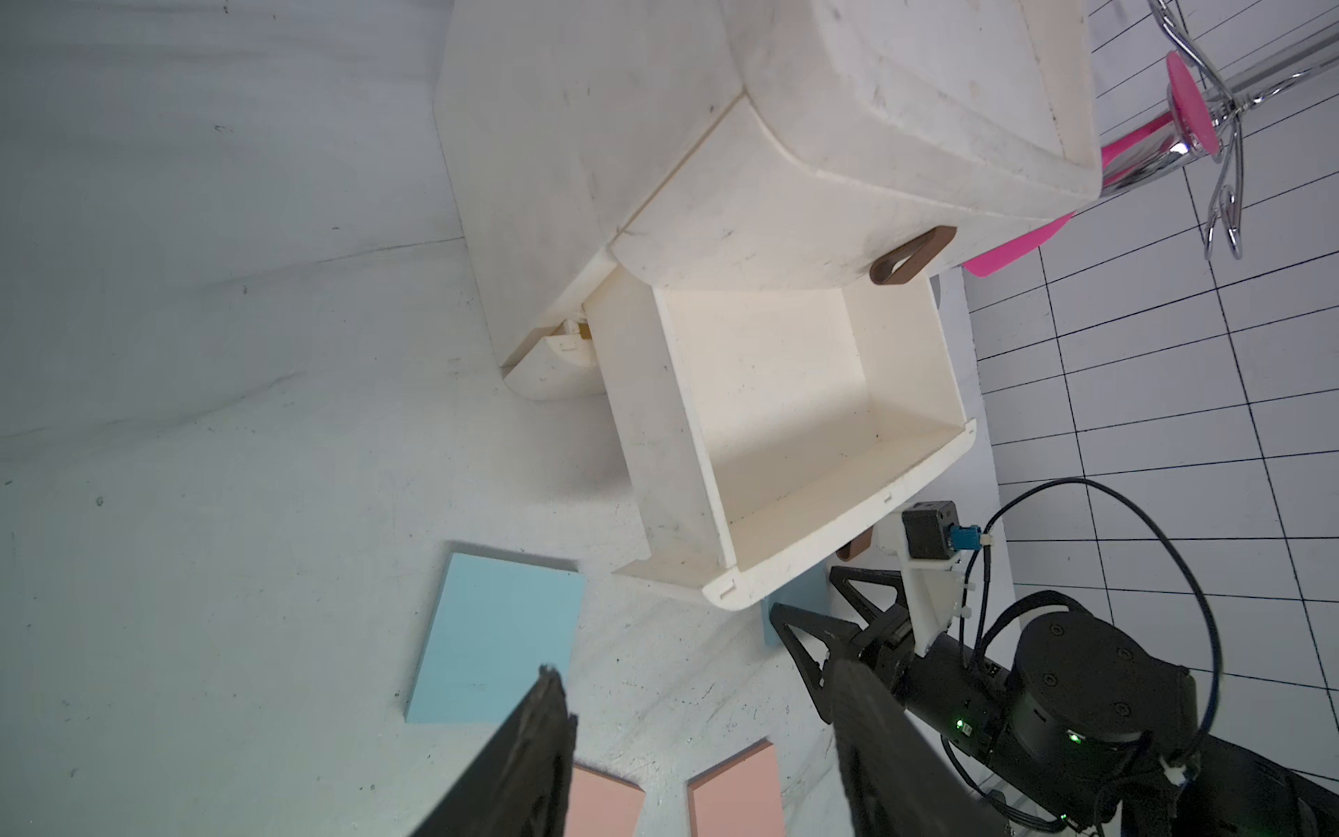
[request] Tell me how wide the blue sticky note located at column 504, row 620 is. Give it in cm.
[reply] 7.8
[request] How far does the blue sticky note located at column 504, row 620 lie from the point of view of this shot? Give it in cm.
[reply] 26.4
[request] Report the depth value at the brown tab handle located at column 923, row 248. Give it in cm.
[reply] 21.5
